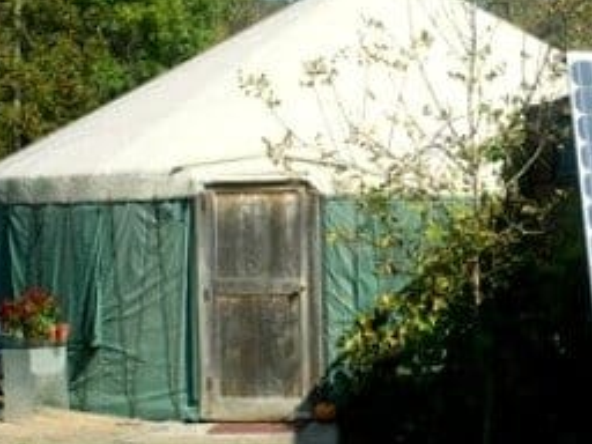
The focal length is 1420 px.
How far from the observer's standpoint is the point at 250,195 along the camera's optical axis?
33.9ft

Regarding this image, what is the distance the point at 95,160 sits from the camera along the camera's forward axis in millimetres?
11262

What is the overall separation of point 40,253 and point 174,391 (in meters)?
1.84

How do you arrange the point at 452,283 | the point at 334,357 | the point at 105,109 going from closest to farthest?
the point at 452,283
the point at 334,357
the point at 105,109

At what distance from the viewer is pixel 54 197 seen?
37.2ft

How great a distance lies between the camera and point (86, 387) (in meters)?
10.9

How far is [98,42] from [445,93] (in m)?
17.9

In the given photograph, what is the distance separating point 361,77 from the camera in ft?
37.3

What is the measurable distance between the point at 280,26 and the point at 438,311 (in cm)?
609

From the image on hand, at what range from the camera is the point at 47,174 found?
11.5m

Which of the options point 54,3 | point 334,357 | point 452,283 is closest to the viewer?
point 452,283

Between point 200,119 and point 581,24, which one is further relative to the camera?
point 200,119

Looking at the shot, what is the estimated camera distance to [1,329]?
11.3 meters

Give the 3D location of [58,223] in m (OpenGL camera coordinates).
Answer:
(-1.83, -0.01, -11.33)

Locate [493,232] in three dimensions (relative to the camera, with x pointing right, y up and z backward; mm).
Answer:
(1004, -52, -7144)

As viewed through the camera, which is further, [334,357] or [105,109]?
[105,109]

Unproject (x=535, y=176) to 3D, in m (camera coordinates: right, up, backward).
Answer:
(1.26, 0.24, -7.41)

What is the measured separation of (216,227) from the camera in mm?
10380

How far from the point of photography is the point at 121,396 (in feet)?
35.2

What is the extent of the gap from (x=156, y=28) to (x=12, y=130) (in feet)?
33.2

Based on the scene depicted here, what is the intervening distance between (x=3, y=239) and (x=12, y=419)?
2.09 meters

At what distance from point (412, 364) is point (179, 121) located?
392 centimetres

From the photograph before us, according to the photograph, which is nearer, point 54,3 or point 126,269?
point 126,269
